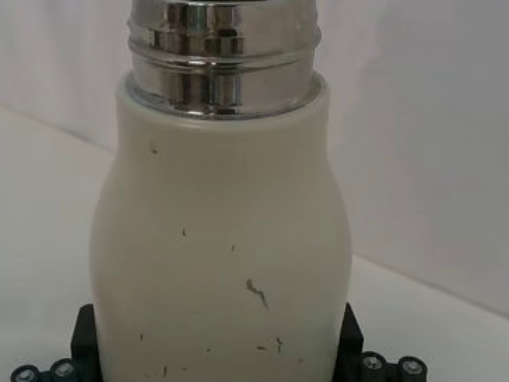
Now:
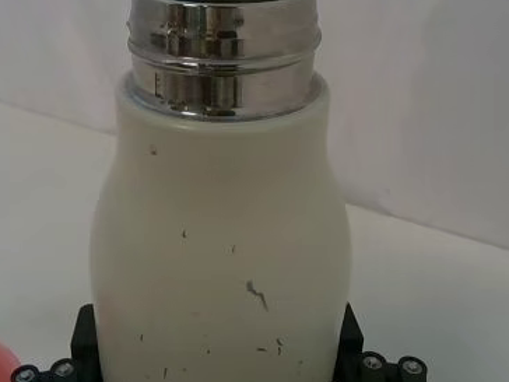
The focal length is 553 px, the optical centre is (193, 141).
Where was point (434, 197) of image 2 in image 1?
[356, 221]
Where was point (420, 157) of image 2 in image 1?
[347, 183]
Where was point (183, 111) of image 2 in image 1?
moved
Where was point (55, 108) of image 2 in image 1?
[10, 99]
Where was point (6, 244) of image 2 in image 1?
out of view
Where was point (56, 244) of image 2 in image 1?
[1, 234]
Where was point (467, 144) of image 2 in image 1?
[389, 176]
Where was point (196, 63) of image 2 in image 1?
moved
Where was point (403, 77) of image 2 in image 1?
[339, 110]
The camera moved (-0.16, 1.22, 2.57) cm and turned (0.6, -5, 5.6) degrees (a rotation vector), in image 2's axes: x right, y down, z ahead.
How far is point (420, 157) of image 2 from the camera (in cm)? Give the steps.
Same point in image 1: (347, 183)
Lens distortion: small
Without the rotation = (347, 183) rotated by (-0.6, 5, -5.6) degrees = (404, 172)
Parallax in x = 404 − 420 = -16 px
Pixels from centre = 404 − 193 = 211 px
Depth = (focal length × move right − pixels from centre × move ahead) ÷ parallax = (553 × (-0.16) − 211 × 2.57) ÷ (-16) = (-88.48 − 542.27) ÷ (-16) = -630.75 ÷ (-16) = 39.4 cm
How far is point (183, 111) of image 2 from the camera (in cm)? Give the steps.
Same point in image 1: it moved, so can't triangulate
Depth by eye ≈ 11.2 cm
